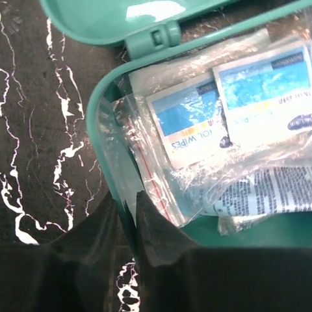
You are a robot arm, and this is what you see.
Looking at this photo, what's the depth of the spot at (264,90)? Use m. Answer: 0.167
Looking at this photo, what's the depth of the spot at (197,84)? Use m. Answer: 0.168
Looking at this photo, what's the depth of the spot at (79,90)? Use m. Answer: 0.226
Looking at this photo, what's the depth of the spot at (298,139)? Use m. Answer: 0.176
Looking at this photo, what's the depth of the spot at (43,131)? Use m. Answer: 0.235
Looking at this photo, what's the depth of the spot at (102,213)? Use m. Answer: 0.105
